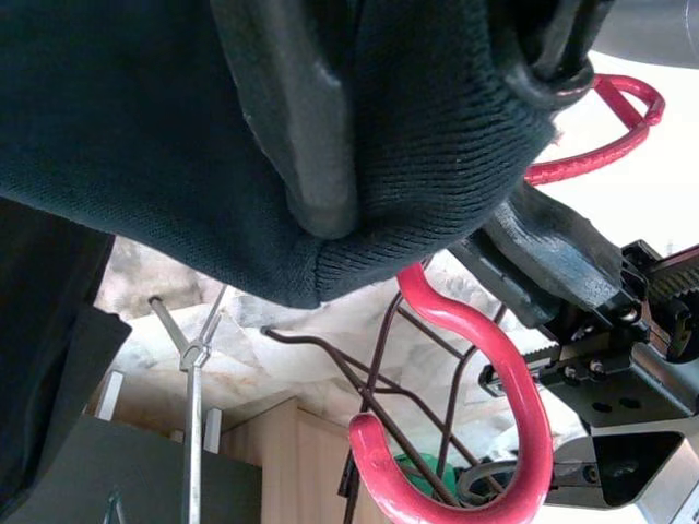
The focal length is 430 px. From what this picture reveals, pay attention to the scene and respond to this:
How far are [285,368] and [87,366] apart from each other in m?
0.86

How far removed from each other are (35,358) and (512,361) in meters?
0.54

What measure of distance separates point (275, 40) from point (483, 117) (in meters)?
0.03

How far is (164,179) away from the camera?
0.318 feet

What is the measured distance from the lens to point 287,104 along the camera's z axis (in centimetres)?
6.4

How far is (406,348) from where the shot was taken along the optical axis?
1.36 meters

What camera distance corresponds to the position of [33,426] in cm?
45.0

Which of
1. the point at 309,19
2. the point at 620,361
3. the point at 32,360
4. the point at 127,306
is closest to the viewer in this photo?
the point at 309,19

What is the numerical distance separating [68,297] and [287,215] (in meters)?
0.56

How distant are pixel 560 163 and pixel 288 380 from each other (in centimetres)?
132.7

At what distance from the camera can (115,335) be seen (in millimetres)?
553

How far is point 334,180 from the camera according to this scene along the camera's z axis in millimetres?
69

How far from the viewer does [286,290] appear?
9.1 cm

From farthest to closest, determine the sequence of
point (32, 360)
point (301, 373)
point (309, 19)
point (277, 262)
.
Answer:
point (301, 373) > point (32, 360) > point (277, 262) > point (309, 19)

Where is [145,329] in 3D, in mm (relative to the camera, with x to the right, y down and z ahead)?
(-537, 154, 1141)

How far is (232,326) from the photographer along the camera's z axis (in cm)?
117.1

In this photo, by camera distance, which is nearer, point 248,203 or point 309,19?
point 309,19

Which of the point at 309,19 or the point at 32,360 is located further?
the point at 32,360

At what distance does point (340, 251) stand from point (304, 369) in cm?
131.9

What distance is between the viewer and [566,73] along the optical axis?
0.06 metres

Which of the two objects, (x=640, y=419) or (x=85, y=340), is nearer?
(x=640, y=419)

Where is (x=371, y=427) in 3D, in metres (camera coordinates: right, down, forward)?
(0.006, 0.039, 0.107)

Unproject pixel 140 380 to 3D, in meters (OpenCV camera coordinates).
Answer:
(-0.630, 0.332, 1.304)
